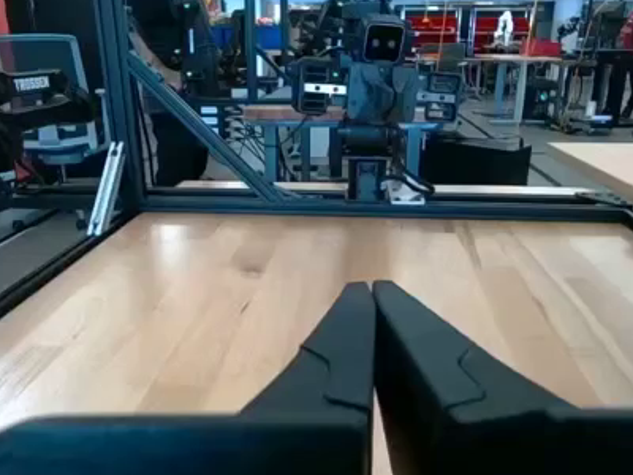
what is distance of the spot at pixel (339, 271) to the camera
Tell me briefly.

Maybe 0.576 m.

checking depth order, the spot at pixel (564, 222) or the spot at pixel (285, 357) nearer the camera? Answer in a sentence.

The closer one is the spot at pixel (285, 357).

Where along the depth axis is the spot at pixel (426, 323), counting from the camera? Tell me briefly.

Approximately 0.082 m.

